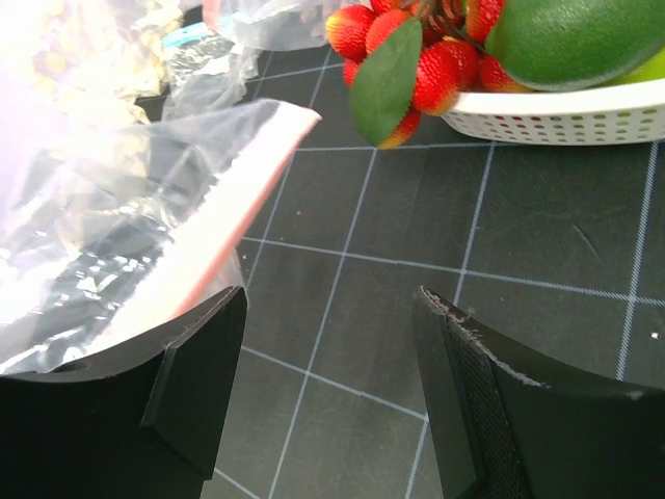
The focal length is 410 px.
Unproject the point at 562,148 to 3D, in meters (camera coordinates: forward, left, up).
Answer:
(0.293, -0.166, 0.073)

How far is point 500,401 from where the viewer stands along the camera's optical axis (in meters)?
0.072

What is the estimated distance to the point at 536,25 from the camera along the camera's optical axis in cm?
19.1

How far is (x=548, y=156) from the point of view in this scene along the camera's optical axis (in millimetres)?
297

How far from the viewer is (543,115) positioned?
22.4 cm

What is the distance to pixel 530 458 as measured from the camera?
0.064m

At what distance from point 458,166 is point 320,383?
0.211 metres

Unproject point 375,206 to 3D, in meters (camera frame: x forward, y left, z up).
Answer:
(0.365, -0.037, 0.038)

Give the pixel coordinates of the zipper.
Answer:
[239, 197]

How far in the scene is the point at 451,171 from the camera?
1.101 feet

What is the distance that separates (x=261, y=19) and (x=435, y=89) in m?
0.267

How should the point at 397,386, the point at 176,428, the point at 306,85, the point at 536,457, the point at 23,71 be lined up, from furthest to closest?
the point at 23,71 > the point at 306,85 > the point at 397,386 > the point at 176,428 > the point at 536,457

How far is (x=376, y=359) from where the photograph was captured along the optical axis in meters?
0.316

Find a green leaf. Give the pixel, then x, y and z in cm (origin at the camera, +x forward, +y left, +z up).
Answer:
[384,88], at (24.1, -3.0, 9.5)

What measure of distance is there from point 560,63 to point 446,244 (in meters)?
0.151

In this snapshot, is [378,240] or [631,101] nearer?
[631,101]

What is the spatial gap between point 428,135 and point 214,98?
330 millimetres

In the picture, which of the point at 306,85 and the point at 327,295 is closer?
the point at 327,295

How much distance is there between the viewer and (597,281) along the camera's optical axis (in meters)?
0.254
